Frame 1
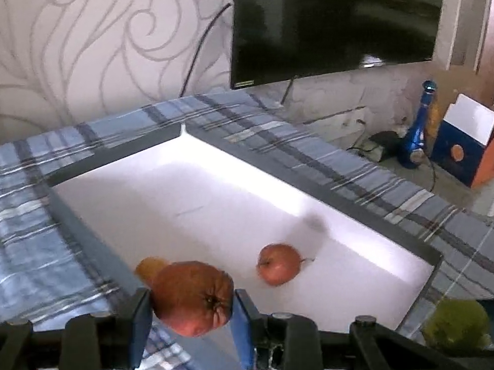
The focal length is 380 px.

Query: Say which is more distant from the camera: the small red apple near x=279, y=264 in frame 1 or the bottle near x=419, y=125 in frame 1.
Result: bottle
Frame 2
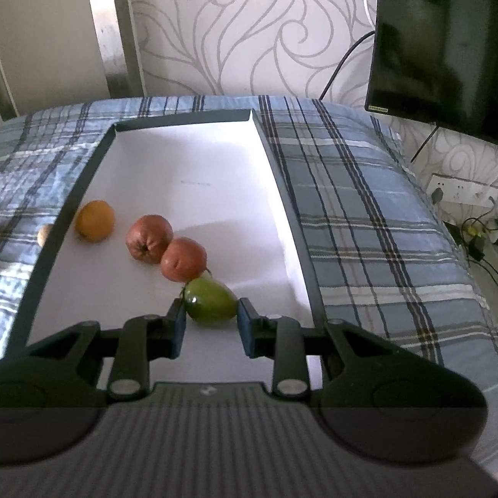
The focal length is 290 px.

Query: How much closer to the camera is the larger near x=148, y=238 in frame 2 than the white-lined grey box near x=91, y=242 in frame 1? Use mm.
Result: 85
